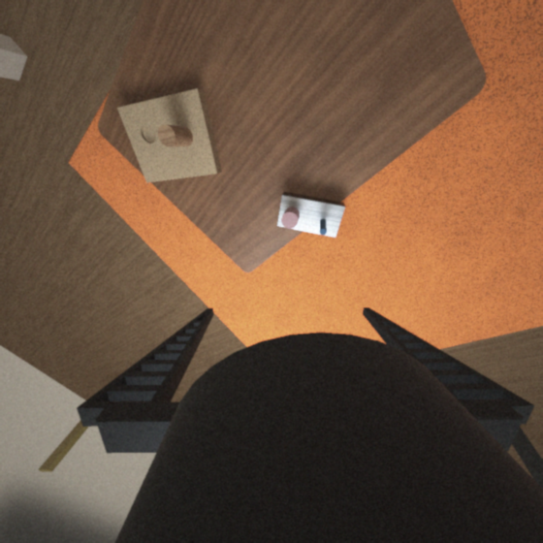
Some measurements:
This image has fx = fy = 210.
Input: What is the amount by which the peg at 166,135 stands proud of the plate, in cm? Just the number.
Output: 4.0
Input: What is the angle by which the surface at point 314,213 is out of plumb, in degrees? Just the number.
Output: 90
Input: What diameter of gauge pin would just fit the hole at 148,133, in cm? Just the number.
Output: 2.2
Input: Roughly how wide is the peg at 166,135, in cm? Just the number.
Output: 2.2
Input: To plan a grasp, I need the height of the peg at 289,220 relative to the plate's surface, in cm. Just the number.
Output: 2.5
